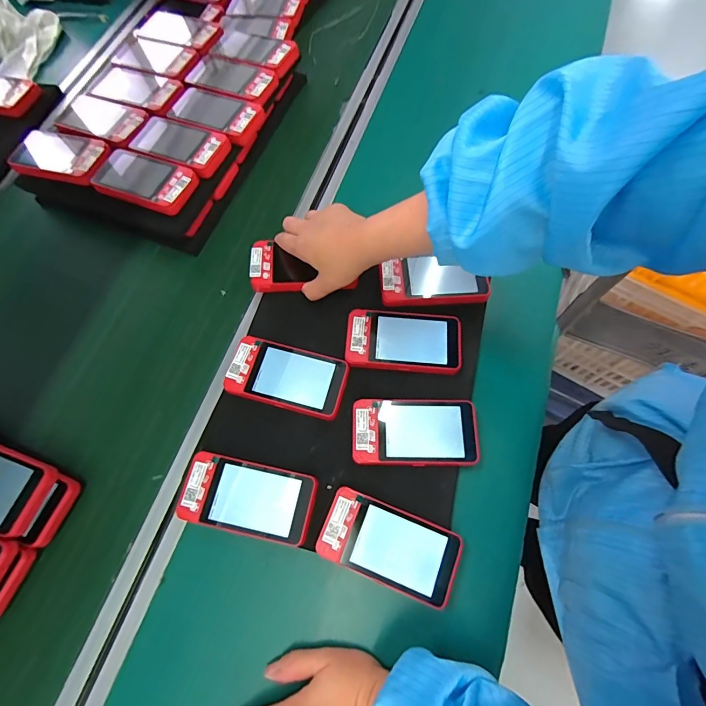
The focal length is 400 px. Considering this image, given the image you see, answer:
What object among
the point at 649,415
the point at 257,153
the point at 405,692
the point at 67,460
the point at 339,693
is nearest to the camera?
the point at 405,692

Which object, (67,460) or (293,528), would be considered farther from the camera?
(67,460)

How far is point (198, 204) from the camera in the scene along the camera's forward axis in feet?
1.627

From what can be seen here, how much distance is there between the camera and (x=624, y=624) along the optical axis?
29.4 centimetres

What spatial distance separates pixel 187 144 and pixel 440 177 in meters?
0.377

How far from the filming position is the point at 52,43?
2.092 feet

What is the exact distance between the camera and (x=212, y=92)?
0.522 m

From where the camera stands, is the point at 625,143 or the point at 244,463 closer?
the point at 625,143

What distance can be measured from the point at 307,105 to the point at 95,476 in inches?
22.12

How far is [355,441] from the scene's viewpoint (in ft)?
1.268

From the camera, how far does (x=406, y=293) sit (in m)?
0.443

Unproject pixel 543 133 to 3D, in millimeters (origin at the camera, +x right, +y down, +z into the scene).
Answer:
(115, -132, 243)

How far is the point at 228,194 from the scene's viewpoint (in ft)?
1.741

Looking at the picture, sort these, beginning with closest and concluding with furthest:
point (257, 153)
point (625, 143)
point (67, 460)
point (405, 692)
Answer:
point (625, 143) < point (405, 692) < point (67, 460) < point (257, 153)

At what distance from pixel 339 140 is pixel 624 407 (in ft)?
1.558

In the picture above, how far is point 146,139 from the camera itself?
0.504 m

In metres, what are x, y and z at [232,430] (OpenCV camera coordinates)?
(-0.121, 0.078, 0.407)

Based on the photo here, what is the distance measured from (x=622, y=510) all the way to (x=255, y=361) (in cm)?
35.3

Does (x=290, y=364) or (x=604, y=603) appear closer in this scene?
(x=604, y=603)

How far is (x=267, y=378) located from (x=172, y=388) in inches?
5.44

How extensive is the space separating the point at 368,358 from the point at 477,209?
0.616ft

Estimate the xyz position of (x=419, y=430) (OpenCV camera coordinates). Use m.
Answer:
(0.071, 0.083, 0.432)

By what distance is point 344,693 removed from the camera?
0.315 meters
